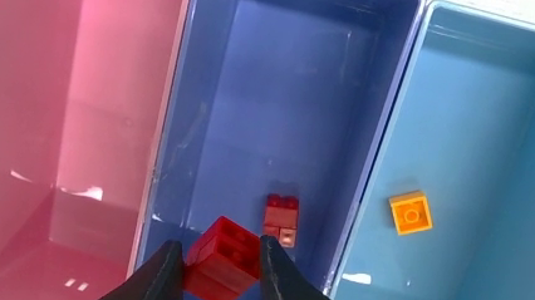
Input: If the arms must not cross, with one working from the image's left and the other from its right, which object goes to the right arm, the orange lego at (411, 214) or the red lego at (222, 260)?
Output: the orange lego
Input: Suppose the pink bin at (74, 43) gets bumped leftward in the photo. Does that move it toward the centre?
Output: no
